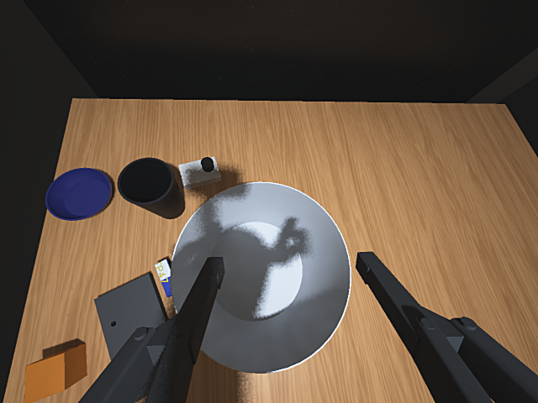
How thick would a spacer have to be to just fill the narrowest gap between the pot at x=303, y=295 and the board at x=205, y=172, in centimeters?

About 8.5 cm.

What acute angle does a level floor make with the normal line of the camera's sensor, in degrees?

About 69 degrees.

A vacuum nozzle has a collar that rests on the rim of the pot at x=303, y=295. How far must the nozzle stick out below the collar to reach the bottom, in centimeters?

About 12.4 cm.

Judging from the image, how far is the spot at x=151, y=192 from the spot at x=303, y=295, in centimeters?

About 28.6 cm.

